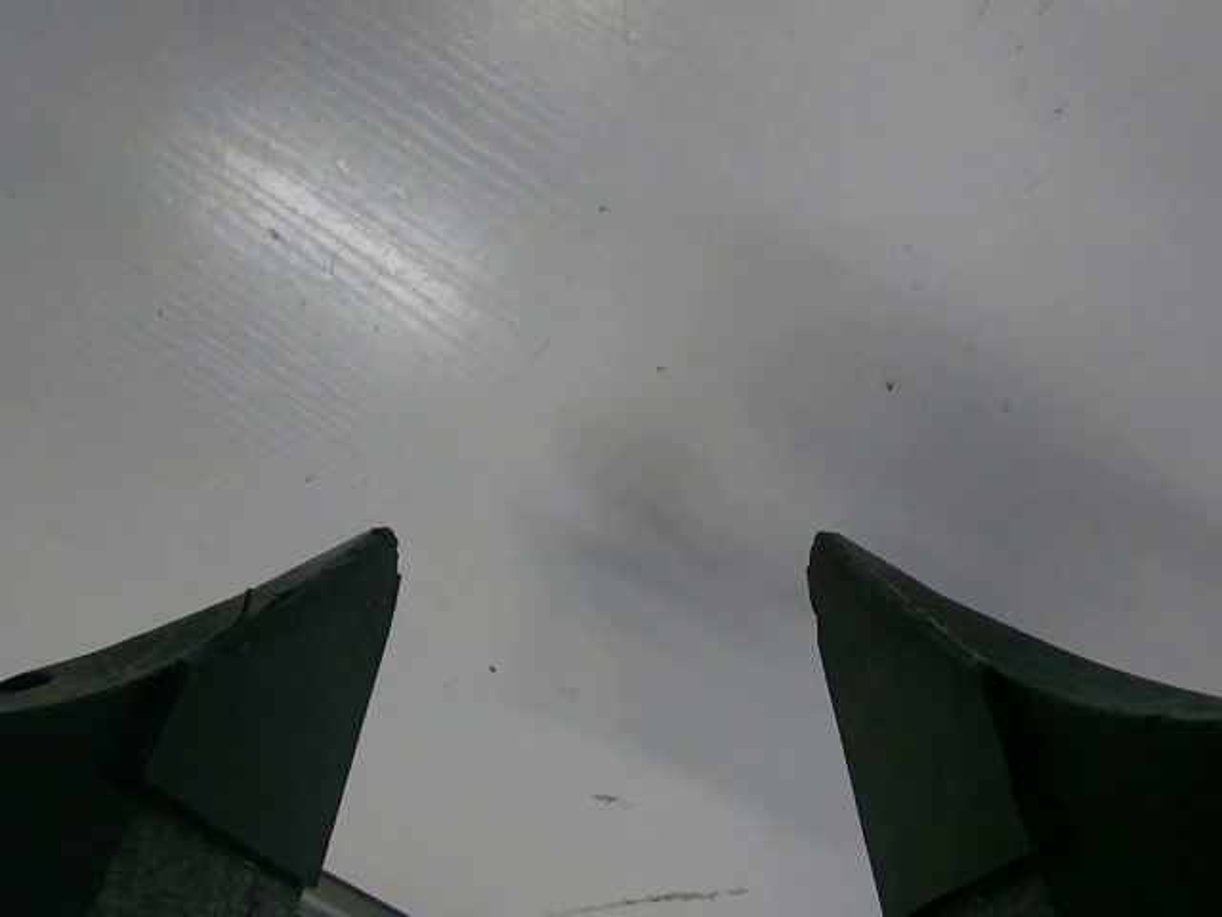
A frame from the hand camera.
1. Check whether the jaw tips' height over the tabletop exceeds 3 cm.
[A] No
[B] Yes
[B]
